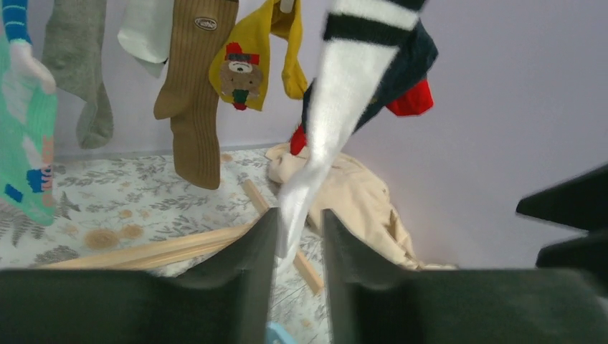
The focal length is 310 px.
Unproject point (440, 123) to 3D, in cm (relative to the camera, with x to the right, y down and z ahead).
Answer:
(29.0, -11.1, 65.8)

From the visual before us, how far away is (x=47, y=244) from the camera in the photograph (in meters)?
0.395

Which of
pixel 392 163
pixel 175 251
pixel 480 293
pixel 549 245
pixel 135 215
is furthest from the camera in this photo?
pixel 392 163

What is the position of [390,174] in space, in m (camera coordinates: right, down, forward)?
(0.206, -0.002, 0.749)

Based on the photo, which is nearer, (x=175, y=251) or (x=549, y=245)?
(x=549, y=245)

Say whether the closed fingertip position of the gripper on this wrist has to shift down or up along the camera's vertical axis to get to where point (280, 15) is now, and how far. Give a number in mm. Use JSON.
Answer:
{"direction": "up", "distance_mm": 192}

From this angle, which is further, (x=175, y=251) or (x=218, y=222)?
(x=218, y=222)

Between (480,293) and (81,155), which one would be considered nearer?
(480,293)

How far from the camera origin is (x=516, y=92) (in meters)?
0.563

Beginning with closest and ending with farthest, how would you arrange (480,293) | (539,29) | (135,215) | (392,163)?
(480,293)
(135,215)
(539,29)
(392,163)

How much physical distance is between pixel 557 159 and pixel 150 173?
2.401ft

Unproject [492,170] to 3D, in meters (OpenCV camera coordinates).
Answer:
(0.368, -0.010, 0.603)

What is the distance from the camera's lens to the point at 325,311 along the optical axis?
0.494 meters

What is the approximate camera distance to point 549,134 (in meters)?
0.536

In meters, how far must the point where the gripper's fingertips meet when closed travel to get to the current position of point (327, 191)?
0.488

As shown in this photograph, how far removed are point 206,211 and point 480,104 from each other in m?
0.565

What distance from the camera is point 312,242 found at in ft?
1.999

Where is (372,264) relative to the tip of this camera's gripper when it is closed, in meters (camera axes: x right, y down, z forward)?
(0.020, 0.005, -0.069)

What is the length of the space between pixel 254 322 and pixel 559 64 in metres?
0.667

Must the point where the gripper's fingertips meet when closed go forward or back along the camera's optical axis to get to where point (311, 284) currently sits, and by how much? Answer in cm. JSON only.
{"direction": "forward", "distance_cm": 36.7}

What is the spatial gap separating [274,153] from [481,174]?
472mm

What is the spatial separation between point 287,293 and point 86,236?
0.993 ft

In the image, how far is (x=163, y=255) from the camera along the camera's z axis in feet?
1.408

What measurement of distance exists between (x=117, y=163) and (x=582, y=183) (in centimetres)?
63.6

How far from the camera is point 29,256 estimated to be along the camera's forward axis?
0.375 meters

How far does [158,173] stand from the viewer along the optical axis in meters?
0.583

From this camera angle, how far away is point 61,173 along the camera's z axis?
489mm
